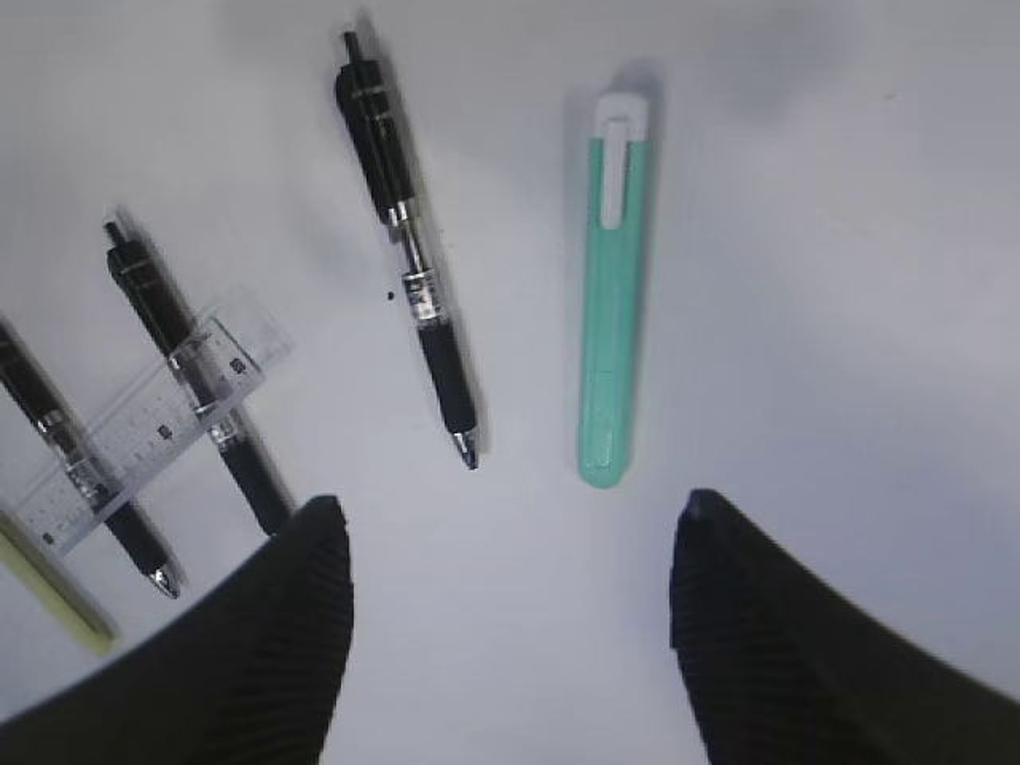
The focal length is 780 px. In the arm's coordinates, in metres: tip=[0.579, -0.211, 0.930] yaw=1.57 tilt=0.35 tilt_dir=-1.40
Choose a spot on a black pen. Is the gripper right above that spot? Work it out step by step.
Black pen: pixel (37, 399)
Going straight down, the gripper lands at: (650, 239)
Gap right in the picture ≈ -0.243 m
Gap up in the picture ≈ -0.092 m
Picture right, in the arm's axes = (cos(yaw), sin(yaw)) = (cos(1.57), sin(1.57)) = (0.001, 1.000)
Picture up, in the arm's axes = (-sin(yaw), cos(yaw)) = (-1.000, 0.001)
Move = gap right × picture right + gap up × picture up = -0.243 × (0.001, 1.000) + (-0.092) × (-1.000, 0.001) = (0.092, -0.243) m
New position = tip + move = (0.579, -0.211) + (0.092, -0.243) = (0.671, -0.454) m
Length of the move = √(0.092² + (-0.243)²) = 0.260 m
Lined up (within 0.02 m)? 0.260 ≥ 0.02, so no
